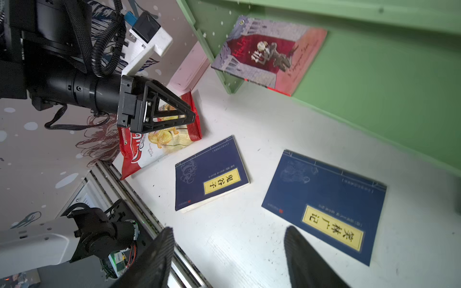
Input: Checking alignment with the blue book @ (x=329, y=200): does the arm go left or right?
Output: right
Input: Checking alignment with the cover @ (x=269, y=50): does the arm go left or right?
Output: right
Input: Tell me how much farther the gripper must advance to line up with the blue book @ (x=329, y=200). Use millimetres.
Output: ~169 millimetres
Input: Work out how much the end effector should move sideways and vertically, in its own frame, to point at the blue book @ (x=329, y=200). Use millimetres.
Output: right: 188 millimetres, down: 143 millimetres
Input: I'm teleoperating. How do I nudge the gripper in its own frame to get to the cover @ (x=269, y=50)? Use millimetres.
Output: right: 77 millimetres, up: 96 millimetres, forward: 302 millimetres
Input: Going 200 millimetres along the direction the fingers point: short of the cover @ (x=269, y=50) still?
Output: yes
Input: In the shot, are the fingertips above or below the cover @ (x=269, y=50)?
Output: below
